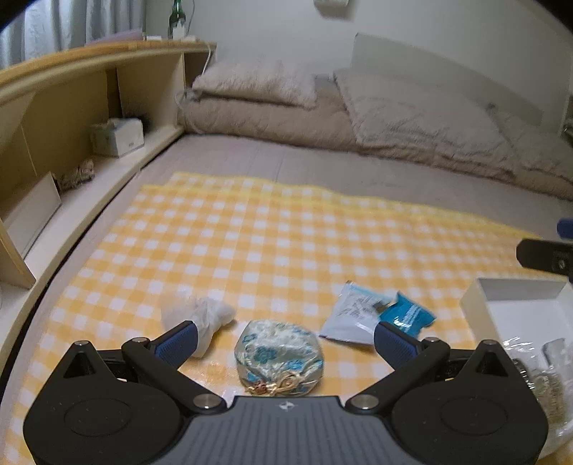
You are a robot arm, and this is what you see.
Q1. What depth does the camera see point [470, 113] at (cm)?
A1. I'd say 74.5 centimetres.

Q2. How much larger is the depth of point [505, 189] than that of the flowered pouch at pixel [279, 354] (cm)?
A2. Roughly 47.4 centimetres farther from the camera.

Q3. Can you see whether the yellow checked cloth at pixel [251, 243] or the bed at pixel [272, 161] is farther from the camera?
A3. The bed is the more distant one.

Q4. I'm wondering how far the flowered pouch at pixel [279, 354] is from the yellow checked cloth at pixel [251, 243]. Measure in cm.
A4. They're about 20.7 centimetres apart.

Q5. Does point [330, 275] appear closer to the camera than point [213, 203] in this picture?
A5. yes

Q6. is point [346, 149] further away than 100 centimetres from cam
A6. no

